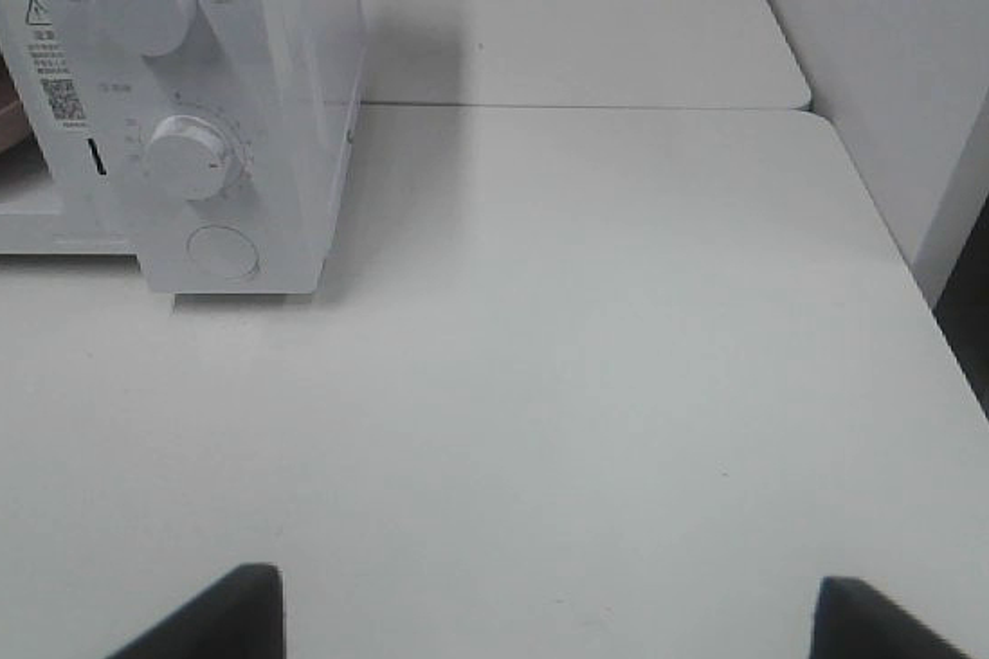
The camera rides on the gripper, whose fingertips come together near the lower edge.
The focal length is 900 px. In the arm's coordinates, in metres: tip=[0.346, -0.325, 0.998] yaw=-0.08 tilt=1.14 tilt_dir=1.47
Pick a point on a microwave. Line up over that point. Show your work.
Microwave: pixel (251, 182)
Where the gripper would land: below the image
Error right in the image ~ -0.137 m
Error up in the image ~ 0.332 m
Image right, in the arm's axes = (cos(yaw), sin(yaw)) = (cos(-0.08), sin(-0.08)) = (0.997, -0.080)
Image up, in the arm's axes = (-sin(yaw), cos(yaw)) = (0.080, 0.997)
Move = error right * image right + error up * image up = -0.137 * (0.997, -0.080) + 0.332 * (0.080, 0.997) = (-0.110, 0.342) m
Target = tip + move = (0.346, -0.325) + (-0.110, 0.342) = (0.236, 0.017) m
Distance to move = sqrt((-0.110)**2 + 0.342**2) = 0.359 m
Lined up before moving (within 0.02 m)? 0.359 >= 0.02, so no
